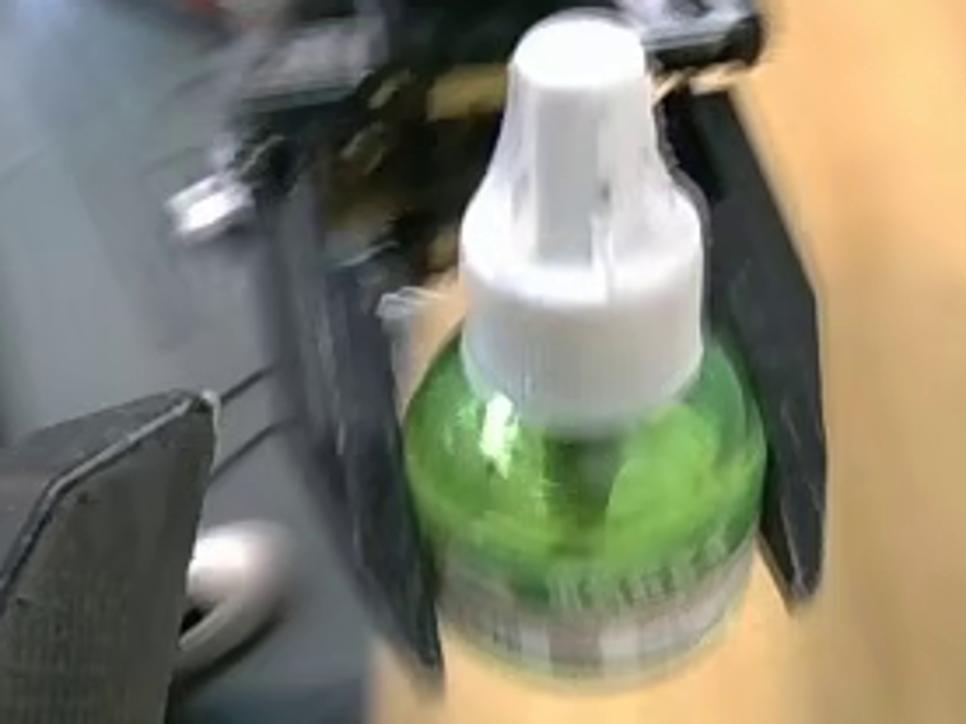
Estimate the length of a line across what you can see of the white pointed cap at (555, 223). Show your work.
Actual size ≈ 2.3 cm
Edges: (463, 223), (701, 223)
Size in the image = 701 - 463 = 238 px
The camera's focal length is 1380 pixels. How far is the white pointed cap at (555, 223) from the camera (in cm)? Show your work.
Depth = focal length * actual size / size in the image = 1380 * 2.3 / 238 = 13.3 cm
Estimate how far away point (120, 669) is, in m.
0.08
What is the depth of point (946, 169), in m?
0.40
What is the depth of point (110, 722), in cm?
7.9
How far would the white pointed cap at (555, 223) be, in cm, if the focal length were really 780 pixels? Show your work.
Depth = focal length * actual size / size in the image = 780 * 2.3 / 238 = 7.5 cm
